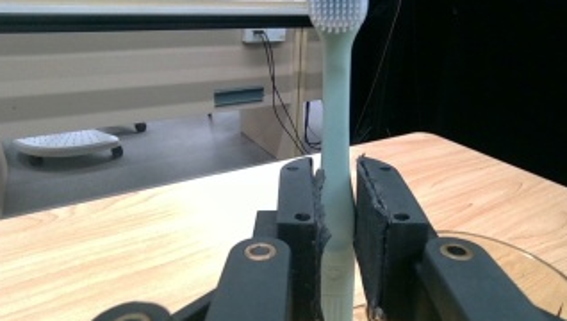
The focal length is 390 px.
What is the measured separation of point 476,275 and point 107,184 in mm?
1708

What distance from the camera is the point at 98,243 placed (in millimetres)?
318

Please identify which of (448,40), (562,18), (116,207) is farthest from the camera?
(448,40)

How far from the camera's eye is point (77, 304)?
10.16 inches

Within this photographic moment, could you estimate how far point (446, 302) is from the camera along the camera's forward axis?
0.201 feet

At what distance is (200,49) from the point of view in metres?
1.395

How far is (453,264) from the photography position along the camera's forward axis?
0.066 m

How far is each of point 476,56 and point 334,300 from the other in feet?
4.590

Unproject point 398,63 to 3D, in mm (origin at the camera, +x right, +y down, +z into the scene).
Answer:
(443, -373, 1480)

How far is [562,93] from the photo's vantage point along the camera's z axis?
1.047 meters

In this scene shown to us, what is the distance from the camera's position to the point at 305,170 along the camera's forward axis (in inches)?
3.88

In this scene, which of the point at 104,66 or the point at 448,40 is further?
the point at 448,40

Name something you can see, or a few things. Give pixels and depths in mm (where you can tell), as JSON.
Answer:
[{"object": "toothbrush", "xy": [334, 116], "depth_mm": 94}, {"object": "glass", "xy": [534, 264]}]

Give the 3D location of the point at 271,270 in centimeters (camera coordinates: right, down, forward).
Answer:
(-0.2, 1.9, 6.6)

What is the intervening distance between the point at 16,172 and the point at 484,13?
1923 millimetres

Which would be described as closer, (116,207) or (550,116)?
(116,207)

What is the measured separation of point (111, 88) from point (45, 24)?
41.1cm

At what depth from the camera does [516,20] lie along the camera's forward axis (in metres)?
1.139
